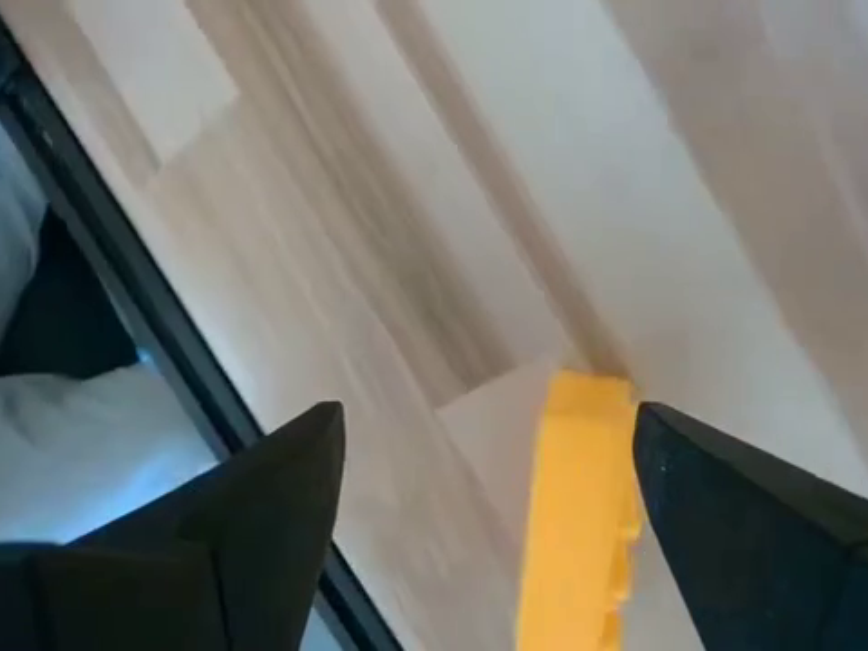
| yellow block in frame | yep |
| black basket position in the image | can't see any black basket |
